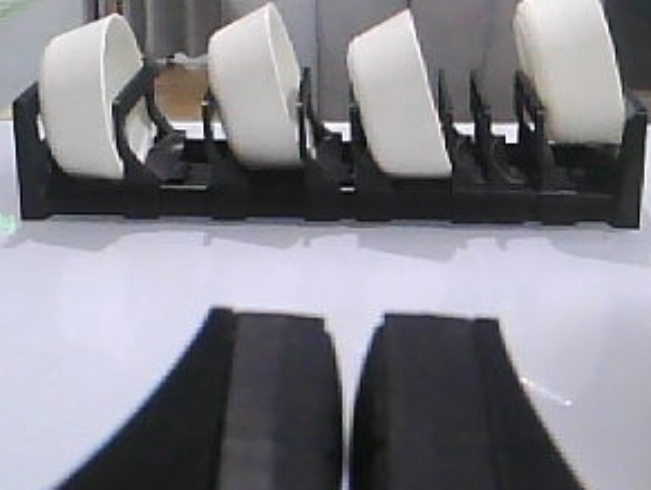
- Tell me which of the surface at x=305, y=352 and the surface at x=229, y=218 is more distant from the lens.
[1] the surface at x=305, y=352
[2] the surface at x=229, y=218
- [2] the surface at x=229, y=218
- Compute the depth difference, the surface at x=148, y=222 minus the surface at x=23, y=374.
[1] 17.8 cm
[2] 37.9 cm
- [1] 17.8 cm
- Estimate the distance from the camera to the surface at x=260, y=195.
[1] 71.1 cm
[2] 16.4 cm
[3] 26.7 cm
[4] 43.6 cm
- [1] 71.1 cm
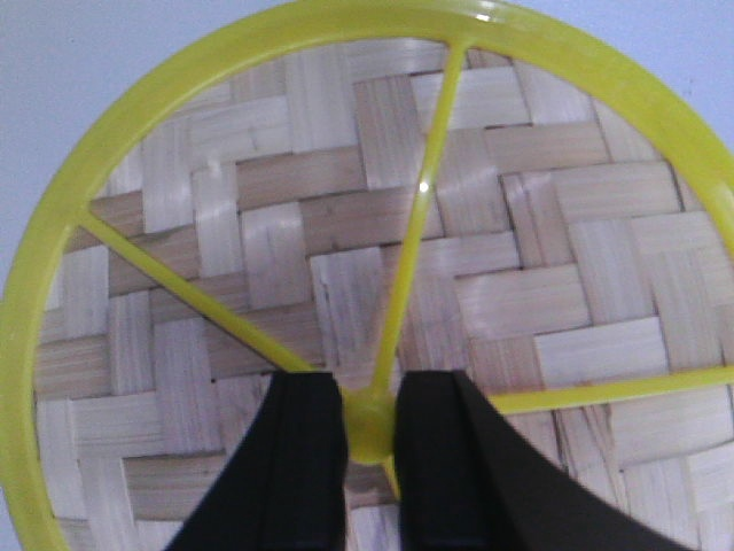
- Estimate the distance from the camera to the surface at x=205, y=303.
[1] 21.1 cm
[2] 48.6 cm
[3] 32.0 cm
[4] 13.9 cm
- [4] 13.9 cm
